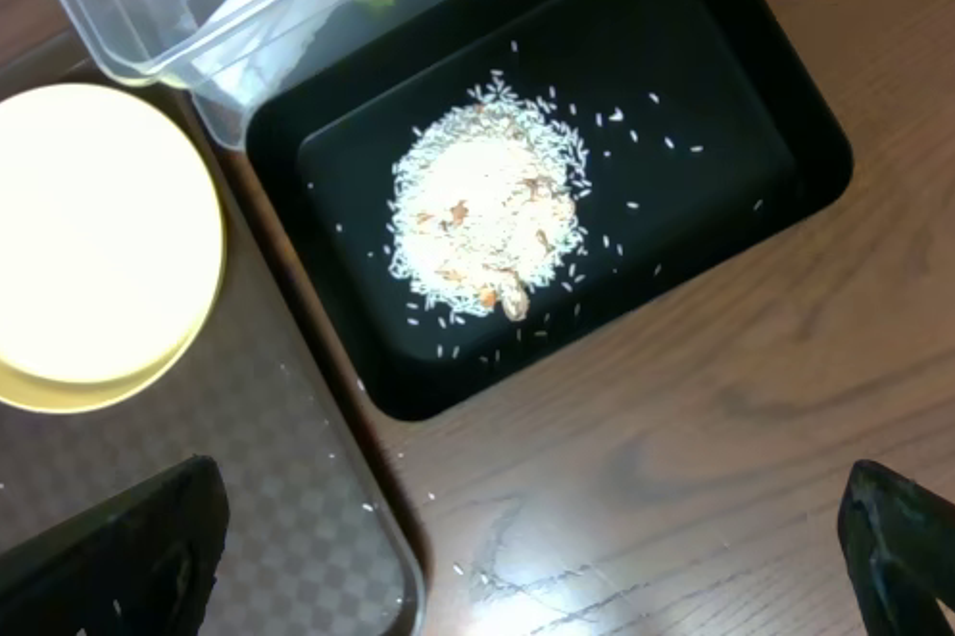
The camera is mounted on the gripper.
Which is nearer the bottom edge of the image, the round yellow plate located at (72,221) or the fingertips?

The fingertips

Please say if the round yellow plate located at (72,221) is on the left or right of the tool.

Left

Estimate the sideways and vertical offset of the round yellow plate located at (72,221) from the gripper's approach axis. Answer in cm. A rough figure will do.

27 centimeters left and 5 centimeters down

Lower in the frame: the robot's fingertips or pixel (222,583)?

Pixel (222,583)

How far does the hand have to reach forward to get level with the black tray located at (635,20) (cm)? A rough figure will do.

~31 centimeters

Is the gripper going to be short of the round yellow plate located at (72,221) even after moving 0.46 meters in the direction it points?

No

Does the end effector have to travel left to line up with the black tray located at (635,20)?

No

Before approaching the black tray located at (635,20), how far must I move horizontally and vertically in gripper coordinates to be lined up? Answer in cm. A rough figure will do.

6 centimeters right and 6 centimeters up

